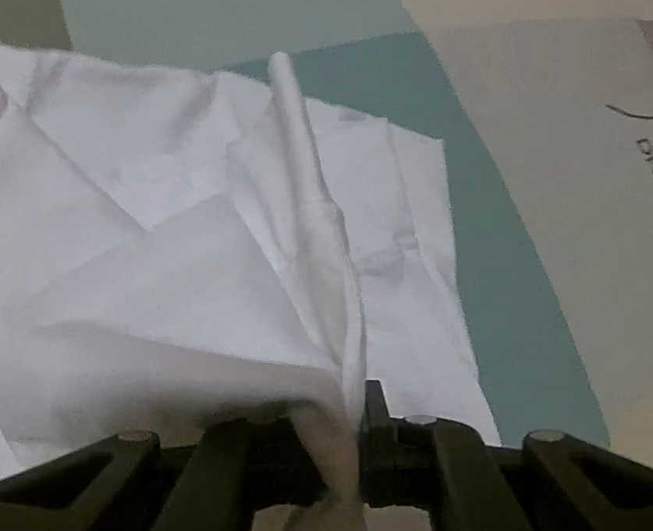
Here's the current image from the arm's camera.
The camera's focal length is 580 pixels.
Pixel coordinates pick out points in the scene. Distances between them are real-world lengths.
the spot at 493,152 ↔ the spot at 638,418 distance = 15.9 centimeters
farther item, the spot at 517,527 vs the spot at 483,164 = The spot at 483,164
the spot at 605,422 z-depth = 25.6 centimeters
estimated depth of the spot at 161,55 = 21.9 centimeters
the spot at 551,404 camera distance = 24.5 centimeters
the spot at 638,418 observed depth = 26.6 centimeters
